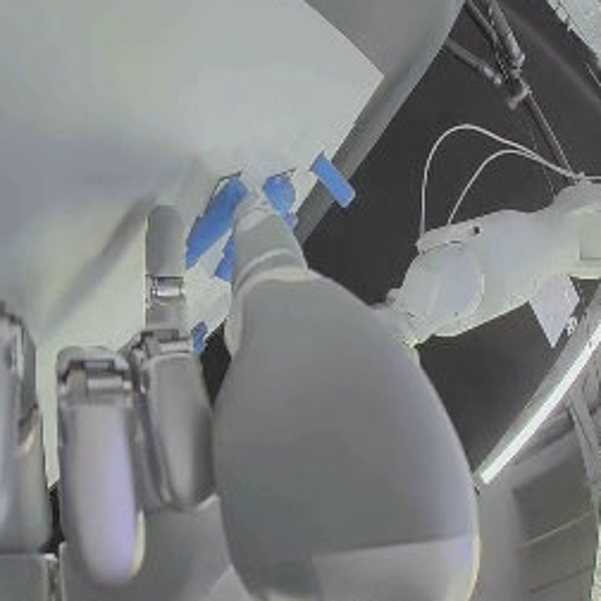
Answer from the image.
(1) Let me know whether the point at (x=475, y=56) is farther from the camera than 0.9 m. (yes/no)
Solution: no
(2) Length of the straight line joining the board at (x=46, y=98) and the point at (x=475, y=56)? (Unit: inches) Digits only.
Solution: 32.9
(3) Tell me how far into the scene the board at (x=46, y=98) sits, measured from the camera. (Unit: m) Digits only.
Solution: 0.046
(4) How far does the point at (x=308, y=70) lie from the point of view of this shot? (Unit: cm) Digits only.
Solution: 15.0
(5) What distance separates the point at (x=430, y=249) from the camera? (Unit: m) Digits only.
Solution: 0.405
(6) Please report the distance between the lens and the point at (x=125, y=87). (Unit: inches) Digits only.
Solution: 2.5
